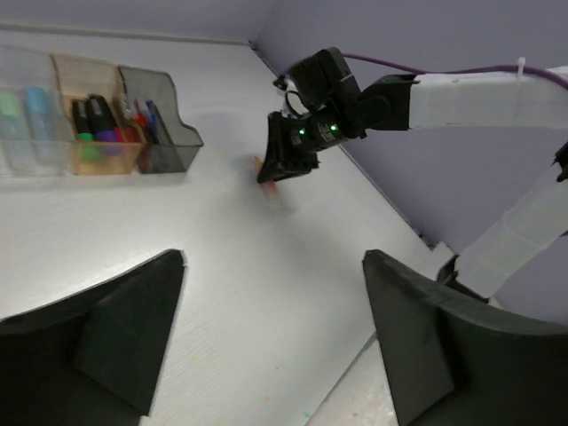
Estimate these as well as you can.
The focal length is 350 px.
Operator: What is the depth value of the spot at pixel <331, 169>? Answer in a sentence.
Robot: The camera is separated from the spot at pixel <331, 169> by 76.3 cm.
Operator: What is the distance between the spot at pixel <319, 311> and the spot at pixel <331, 169>, measured point to point? Answer in a sentence.
Robot: The actual distance between the spot at pixel <319, 311> and the spot at pixel <331, 169> is close to 35.0 cm.
Operator: Could you estimate how far the spot at pixel <60, 175> is from the camera? Answer in a sentence.
Robot: The spot at pixel <60, 175> appears at a camera distance of 42.3 cm.
Operator: Depth estimate for the spot at pixel <210, 45>, please. Answer in a sentence.
Robot: The camera is separated from the spot at pixel <210, 45> by 79.7 cm.
Operator: Report the point-to-point distance between the spot at pixel <256, 406> and the spot at pixel <210, 45>. Answer in a sentence.
Robot: Between the spot at pixel <256, 406> and the spot at pixel <210, 45>, the distance is 74.8 cm.
